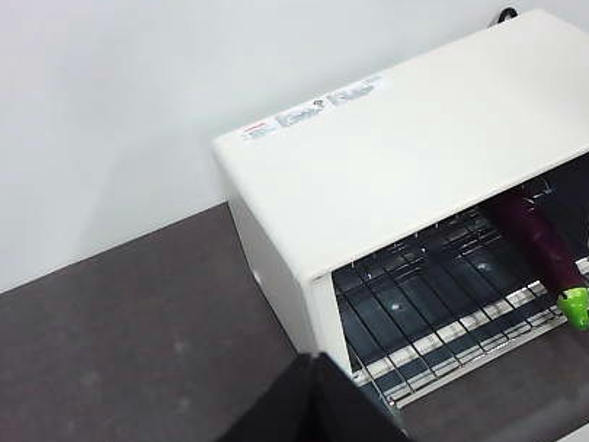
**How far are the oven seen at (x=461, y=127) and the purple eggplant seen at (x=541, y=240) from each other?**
11.8 centimetres.

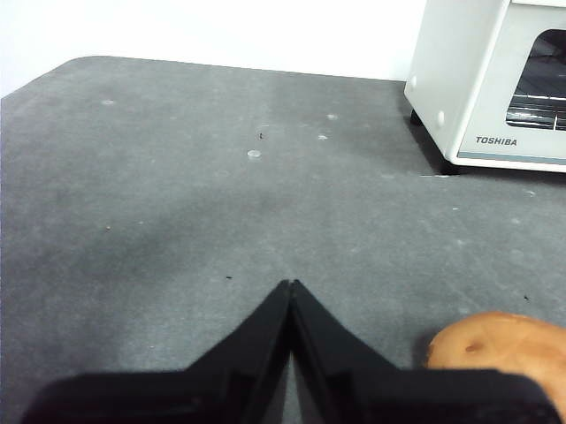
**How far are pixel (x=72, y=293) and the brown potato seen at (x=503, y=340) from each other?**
26.1 centimetres.

